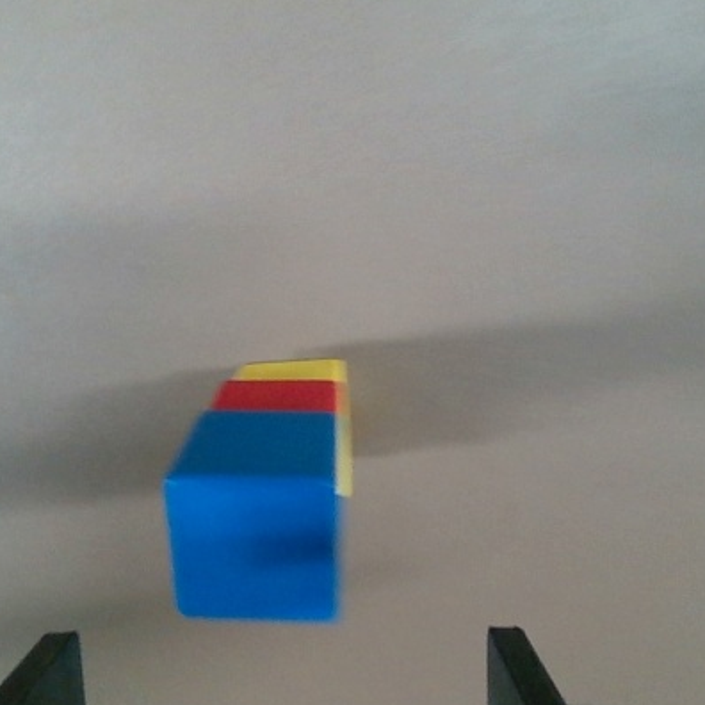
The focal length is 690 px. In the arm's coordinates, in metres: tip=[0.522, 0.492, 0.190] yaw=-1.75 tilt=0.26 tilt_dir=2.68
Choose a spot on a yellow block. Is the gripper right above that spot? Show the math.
Yellow block: at (292, 369)
Where the gripper would land: (299, 558)
Gap right in the image ≈ -0.018 m
Gap up in the image ≈ 0.008 m
Image right, in the arm's axes = (cos(yaw), sin(yaw)) = (cos(-1.75), sin(-1.75)) = (-0.178, -0.984)
Image up, in the arm's axes = (-sin(yaw), cos(yaw)) = (0.984, -0.178)
Move = gap right * image right + gap up * image up = -0.018 * (-0.178, -0.984) + 0.008 * (0.984, -0.178) = (0.011, 0.016) m
New position = tip + move = (0.522, 0.492) + (0.011, 0.016) = (0.533, 0.508) m
Length of the move = sqrt(0.011^2 + 0.016^2) = 0.019 m
Lined up (within 0.02 m)? 0.019 < 0.02, so yes
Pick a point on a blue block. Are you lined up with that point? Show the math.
Blue block: at (251, 501)
Where the gripper would land: (299, 558)
Gap right in the image ≈ -0.013 m
Gap up in the image ≈ 0.018 m
Image right, in the arm's axes = (cos(yaw), sin(yaw)) = (cos(-1.75), sin(-1.75)) = (-0.178, -0.984)
Image up, in the arm's axes = (-sin(yaw), cos(yaw)) = (0.984, -0.178)
Move = gap right * image right + gap up * image up = -0.013 * (-0.178, -0.984) + 0.018 * (0.984, -0.178) = (0.020, 0.010) m
New position = tip + move = (0.522, 0.492) + (0.020, 0.010) = (0.542, 0.502) m
Length of the move = sqrt(0.020^2 + 0.010^2) = 0.022 m
Lined up (within 0.02 m)? 0.022 >= 0.02, so no
